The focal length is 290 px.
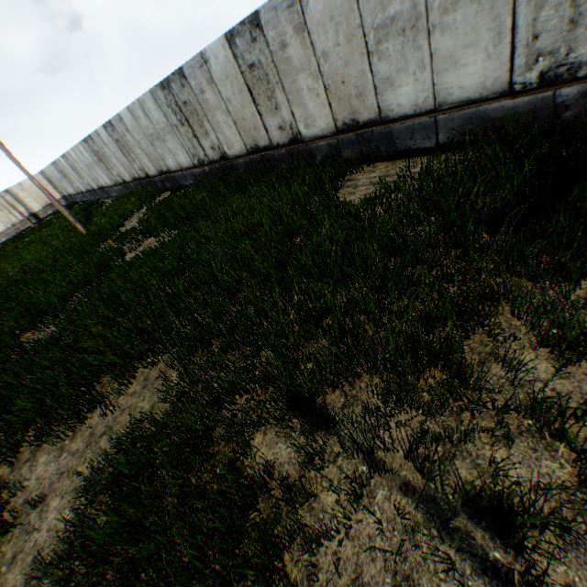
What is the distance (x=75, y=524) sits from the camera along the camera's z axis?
3.12 metres

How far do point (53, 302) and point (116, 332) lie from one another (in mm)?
4920

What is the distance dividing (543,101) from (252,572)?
7.46 m

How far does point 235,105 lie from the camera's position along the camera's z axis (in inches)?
350

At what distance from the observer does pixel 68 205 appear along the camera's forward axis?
27.5 m

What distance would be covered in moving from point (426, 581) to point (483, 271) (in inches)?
119

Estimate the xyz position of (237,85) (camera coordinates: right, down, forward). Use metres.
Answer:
(-1.60, -5.91, 8.34)

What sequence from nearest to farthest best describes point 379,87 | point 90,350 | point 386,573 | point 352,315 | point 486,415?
1. point 386,573
2. point 486,415
3. point 352,315
4. point 90,350
5. point 379,87

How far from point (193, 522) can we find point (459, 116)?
756 centimetres

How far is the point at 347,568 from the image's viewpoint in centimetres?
220

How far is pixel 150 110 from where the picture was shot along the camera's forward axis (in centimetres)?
1157

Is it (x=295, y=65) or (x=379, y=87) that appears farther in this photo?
(x=295, y=65)

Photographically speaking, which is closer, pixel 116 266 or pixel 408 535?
pixel 408 535

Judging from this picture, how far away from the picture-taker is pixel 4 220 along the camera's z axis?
29109mm

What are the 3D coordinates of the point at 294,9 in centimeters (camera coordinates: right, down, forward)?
(3, -594, 614)

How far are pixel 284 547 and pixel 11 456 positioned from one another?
15.6 ft

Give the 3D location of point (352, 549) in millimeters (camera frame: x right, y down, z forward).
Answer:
(455, 1974, 2260)

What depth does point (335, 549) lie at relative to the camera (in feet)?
7.55

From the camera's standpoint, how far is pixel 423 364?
301 centimetres

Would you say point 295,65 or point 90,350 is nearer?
point 90,350

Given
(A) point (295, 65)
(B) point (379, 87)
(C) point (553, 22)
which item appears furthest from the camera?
(A) point (295, 65)

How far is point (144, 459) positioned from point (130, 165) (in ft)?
56.4

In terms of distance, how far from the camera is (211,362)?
13.8ft
